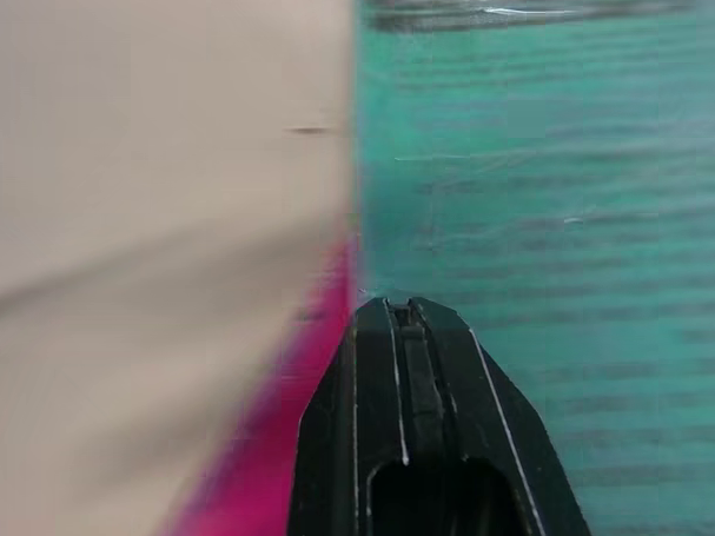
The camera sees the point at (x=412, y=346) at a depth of 3 inches.
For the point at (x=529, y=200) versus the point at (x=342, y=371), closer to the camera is the point at (x=342, y=371).
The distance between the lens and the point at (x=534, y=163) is 5 inches.
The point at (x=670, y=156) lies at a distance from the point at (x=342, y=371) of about 4 inches.
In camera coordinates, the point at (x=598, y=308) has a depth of 4 inches.
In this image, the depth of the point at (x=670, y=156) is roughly 5 inches.
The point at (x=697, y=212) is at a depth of 4 inches.
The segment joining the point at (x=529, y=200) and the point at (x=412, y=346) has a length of 2 inches.
